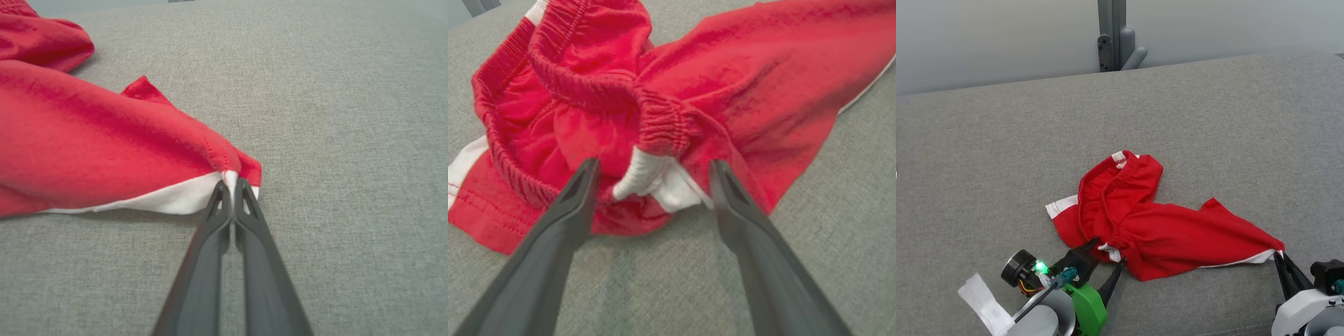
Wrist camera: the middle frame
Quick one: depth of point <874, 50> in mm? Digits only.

181

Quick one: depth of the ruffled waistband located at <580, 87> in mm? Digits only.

127

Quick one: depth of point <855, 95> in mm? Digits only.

181

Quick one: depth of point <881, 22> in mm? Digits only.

189

